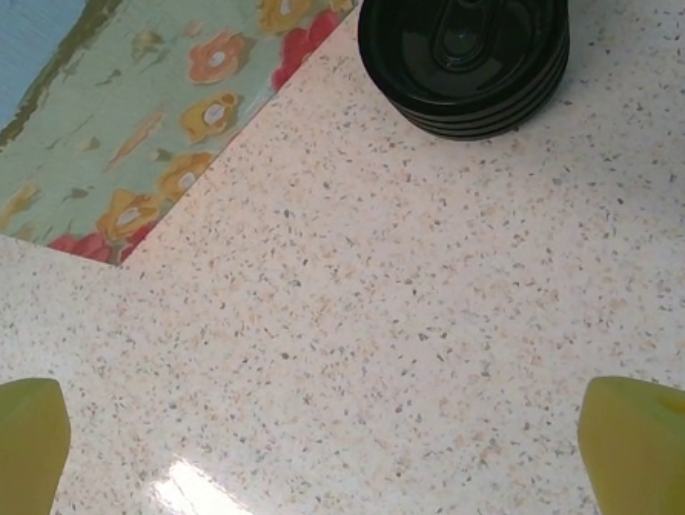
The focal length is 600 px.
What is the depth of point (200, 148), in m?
0.340
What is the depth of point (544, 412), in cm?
25.2
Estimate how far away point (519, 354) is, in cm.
26.2
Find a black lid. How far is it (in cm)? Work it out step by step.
Pixel: (461, 23)
Edge pixels: (360, 27), (567, 27)
Span in pixels = 567 - 360 = 207 px
True span: about 8.9 cm
Distance from the camera = focal length * true span / span in pixels = 600 * 8.9 / 207 = 25.8 cm
